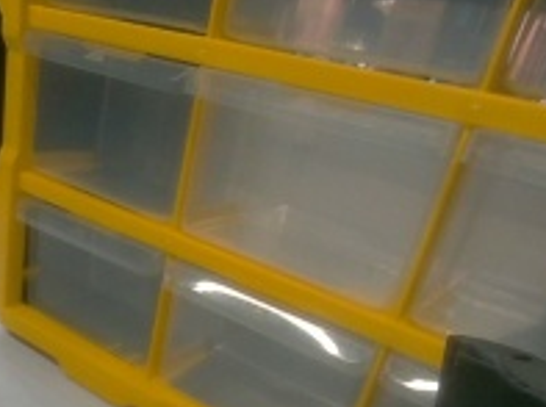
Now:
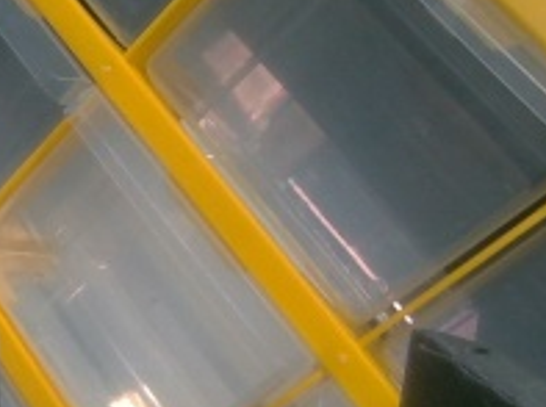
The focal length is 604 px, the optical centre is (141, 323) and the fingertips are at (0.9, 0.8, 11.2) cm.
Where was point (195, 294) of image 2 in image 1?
[349, 146]
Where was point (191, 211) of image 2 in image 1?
[311, 94]
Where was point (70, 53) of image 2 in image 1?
[174, 61]
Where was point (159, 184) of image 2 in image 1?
[276, 92]
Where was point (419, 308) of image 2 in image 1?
[512, 31]
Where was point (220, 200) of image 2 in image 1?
[326, 72]
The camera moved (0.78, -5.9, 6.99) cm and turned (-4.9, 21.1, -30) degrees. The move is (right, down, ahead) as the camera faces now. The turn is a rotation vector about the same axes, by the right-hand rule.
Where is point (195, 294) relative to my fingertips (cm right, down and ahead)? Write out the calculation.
Match in image 1: (349, 146)
Lens distortion: small
Without the rotation = (349, 146) rotated by (4.9, -21.1, 30) degrees = (199, 173)
Shift in y = 173 - 294 = -121 px
Pixels from centre = 173 - 323 = -150 px
Depth = (focal length × move down - pixels from centre × move ahead) / shift = (604 × (-5.9) - (-150) × 6.99) / (-121) = (-3563.6 - (-1048.5)) / (-121) = -2515.1 / (-121) = 20.8 cm
Right of the camera = (x - centre x) × depth / focal length = (195 - 141) × 20.8 / 604 = 1.9 cm
Down from the camera = (y - centre y) × depth / focal length = (294 - 323) × 20.8 / 604 = -1.0 cm
Offset = (right, down, depth) - fingertips = (1.9, -1.0, 20.8) - (0.9, 0.8, 11.2) = (1.0, -1.8, 9.6) cm
Between the fingers? no
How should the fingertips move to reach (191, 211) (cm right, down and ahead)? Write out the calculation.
Match in image 1: (311, 94)
Lens distortion: small
Without the rotation = (311, 94) rotated by (4.9, -21.1, 30) degrees = (196, 109)
Shift in y = 109 - 211 = -102 px
Pixels from centre = 109 - 323 = -214 px
Depth = (focal length × move down - pixels from centre × move ahead) / shift = (604 × (-5.9) - (-214) × 6.99) / (-102) = (-3563.6 - (-1495.86)) / (-102) = -2067.74 / (-102) = 20.3 cm
Right of the camera = (x - centre x) × depth / focal length = (191 - 141) × 20.3 / 604 = 1.7 cm
Down from the camera = (y - centre y) × depth / focal length = (211 - 323) × 20.3 / 604 = -3.8 cm
Offset = (right, down, depth) - fingertips = (1.7, -3.8, 20.3) - (0.9, 0.8, 11.2) = (0.8, -4.6, 9.1) cm
Between the fingers? no
